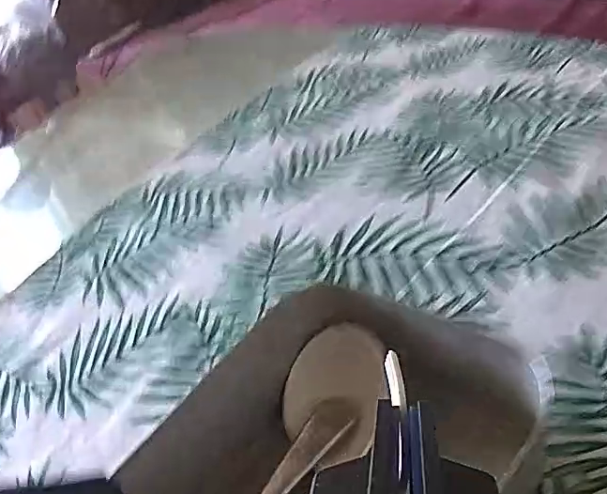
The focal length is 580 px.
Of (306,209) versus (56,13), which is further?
(56,13)

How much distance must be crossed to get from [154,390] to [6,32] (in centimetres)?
176.7

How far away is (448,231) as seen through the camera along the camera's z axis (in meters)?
0.333

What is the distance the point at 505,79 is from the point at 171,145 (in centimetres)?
32.1

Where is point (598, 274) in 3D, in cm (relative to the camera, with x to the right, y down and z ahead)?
(15.2, 1.3, 27.2)

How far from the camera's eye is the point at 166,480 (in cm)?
21.4

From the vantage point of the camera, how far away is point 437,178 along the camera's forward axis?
37.9 cm

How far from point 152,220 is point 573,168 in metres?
0.314

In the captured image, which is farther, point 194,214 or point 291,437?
point 194,214

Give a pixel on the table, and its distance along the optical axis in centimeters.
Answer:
(50, 199), 55.7 centimeters

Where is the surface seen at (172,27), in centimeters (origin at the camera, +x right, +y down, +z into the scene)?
(-37.4, -59.3, 147.6)

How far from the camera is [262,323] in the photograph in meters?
0.238

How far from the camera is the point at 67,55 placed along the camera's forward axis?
159.1cm

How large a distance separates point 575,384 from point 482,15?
0.874 meters

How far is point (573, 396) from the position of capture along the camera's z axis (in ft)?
0.730

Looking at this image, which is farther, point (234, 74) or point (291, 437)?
point (234, 74)

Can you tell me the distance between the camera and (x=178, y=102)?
64.8cm

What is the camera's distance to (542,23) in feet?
2.794
